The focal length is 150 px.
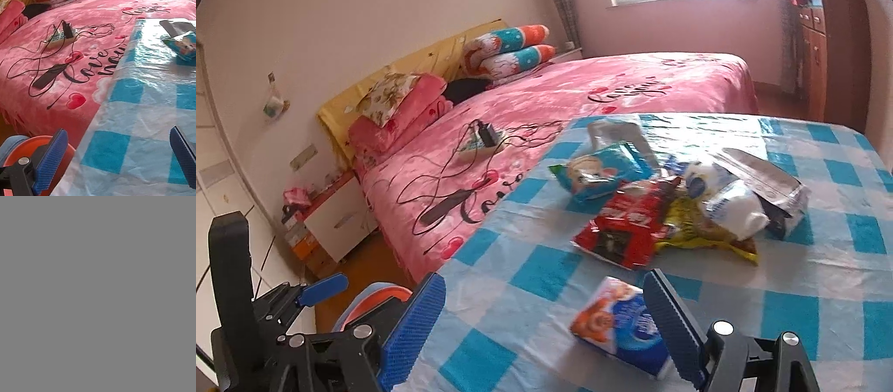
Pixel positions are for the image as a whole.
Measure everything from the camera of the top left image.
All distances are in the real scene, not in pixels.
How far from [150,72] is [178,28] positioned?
6.79 inches

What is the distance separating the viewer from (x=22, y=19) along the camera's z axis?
1.321 meters

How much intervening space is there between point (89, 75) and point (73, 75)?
0.057m

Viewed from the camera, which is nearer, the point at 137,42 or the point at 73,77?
the point at 137,42

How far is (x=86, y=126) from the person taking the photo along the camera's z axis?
335 mm

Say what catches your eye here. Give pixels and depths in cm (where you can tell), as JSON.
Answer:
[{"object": "orange basin", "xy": [56, 180]}, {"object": "power strip", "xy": [60, 39], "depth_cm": 70.2}, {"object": "pink bed", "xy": [96, 31], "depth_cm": 71.7}, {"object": "table", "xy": [146, 125], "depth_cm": 19.8}, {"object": "teal packet", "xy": [189, 46], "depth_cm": 25.4}]

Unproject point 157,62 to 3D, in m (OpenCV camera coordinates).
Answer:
(0.119, -0.070, 0.284)

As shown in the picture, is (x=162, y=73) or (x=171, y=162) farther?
(x=162, y=73)

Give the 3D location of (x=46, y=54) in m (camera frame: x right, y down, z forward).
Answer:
(-0.244, -0.198, 0.666)

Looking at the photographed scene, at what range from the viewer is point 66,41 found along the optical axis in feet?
2.246

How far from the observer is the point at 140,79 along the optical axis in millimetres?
263

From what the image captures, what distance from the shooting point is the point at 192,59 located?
267 mm

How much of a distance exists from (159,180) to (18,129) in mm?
749

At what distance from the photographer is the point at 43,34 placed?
93.0cm

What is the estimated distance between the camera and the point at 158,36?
362mm

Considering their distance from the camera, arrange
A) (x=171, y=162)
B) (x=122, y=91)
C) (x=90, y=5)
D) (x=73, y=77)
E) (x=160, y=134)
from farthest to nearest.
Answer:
1. (x=90, y=5)
2. (x=73, y=77)
3. (x=122, y=91)
4. (x=160, y=134)
5. (x=171, y=162)

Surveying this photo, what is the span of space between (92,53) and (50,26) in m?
0.661

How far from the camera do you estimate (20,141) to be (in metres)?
0.387
